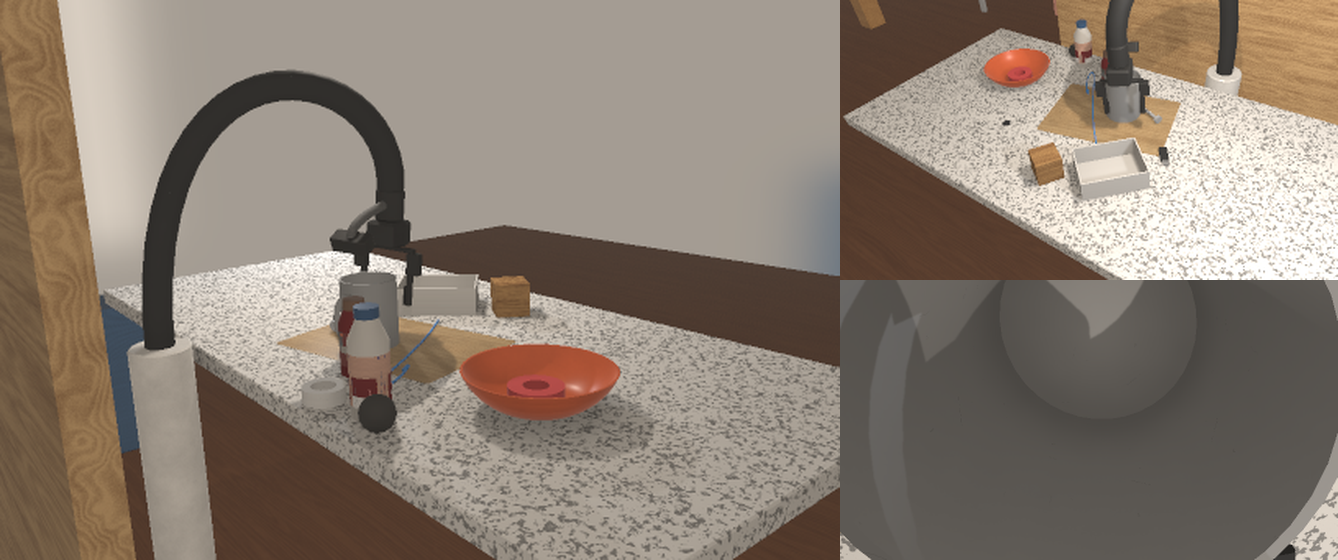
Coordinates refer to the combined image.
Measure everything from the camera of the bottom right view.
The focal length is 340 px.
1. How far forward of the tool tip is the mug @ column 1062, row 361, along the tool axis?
4.4 cm
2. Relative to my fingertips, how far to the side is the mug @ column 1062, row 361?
left by 3.1 cm
